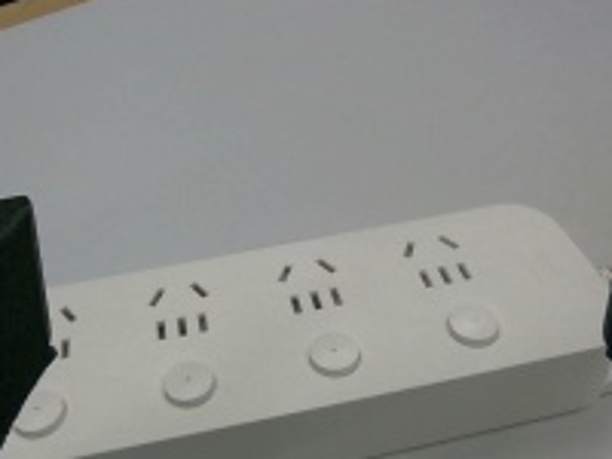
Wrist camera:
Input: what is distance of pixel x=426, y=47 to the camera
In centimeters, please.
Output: Around 40.5cm.
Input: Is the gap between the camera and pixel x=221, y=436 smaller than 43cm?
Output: Yes.
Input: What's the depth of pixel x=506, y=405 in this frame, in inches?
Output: Around 7.7in.
